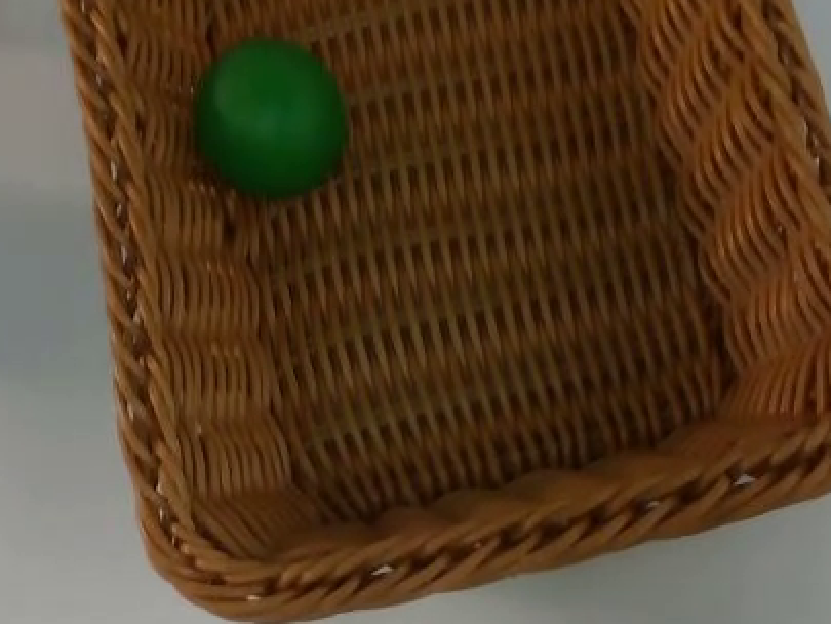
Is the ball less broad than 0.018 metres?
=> no
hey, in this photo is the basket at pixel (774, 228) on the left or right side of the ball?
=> right
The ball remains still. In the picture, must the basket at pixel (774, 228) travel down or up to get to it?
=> up
